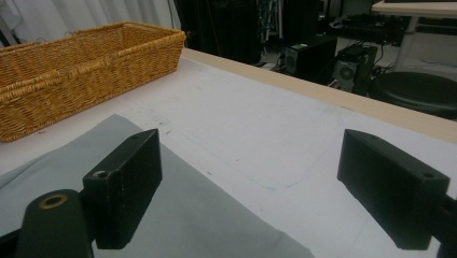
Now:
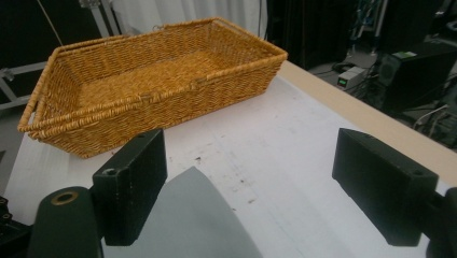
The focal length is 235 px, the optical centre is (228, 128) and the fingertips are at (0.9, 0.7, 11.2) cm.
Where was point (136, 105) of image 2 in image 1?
[56, 81]
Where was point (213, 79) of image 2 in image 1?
[125, 55]
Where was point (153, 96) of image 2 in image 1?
[71, 71]
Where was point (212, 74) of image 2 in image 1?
[123, 51]
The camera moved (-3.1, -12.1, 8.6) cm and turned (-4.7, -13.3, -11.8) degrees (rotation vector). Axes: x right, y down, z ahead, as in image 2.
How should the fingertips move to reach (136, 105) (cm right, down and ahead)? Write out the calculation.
Same point in image 1: (56, 81)
Lens distortion: small
Corrected for the turn = (56, 81) rotated by (4.7, 13.3, 11.8) degrees = (139, 42)
Shift in y = 42 − 105 = -63 px
Pixels from centre = 42 − 128 = -86 px
Depth = (focal length × move down − pixels from centre × move ahead) ÷ shift = (235 × (-12.1) − (-86) × 8.6) ÷ (-63) = (-2843.5 − (-739.6)) ÷ (-63) = -2103.9 ÷ (-63) = 33.4 cm
Right of the camera = (x − centre x) × depth ÷ focal length = (136 − 228) × 33.4 ÷ 235 = -13.1 cm
Down from the camera = (y − centre y) × depth ÷ focal length = (105 − 128) × 33.4 ÷ 235 = -3.3 cm
Offset = (right, down, depth) − fingertips = (-13.1, -3.3, 33.4) − (0.9, 0.7, 11.2) = (-14.0, -4.0, 22.2) cm
Between the fingers? no
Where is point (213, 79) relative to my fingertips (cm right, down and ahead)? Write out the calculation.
Same point in image 1: (125, 55)
Lens distortion: small
Corrected for the turn = (125, 55) rotated by (4.7, 13.3, 11.8) degrees = (201, 25)
Shift in y = 25 − 79 = -54 px
Pixels from centre = 25 − 128 = -103 px
Depth = (focal length × move down − pixels from centre × move ahead) ÷ shift = (235 × (-12.1) − (-103) × 8.6) ÷ (-54) = (-2843.5 − (-885.8)) ÷ (-54) = -1957.7 ÷ (-54) = 36.3 cm
Right of the camera = (x − centre x) × depth ÷ focal length = (213 − 228) × 36.3 ÷ 235 = -2.3 cm
Down from the camera = (y − centre y) × depth ÷ focal length = (79 − 128) × 36.3 ÷ 235 = -7.6 cm
Offset = (right, down, depth) − fingertips = (-2.3, -7.6, 36.3) − (0.9, 0.7, 11.2) = (-3.2, -8.3, 25.1) cm
Between the fingers? no
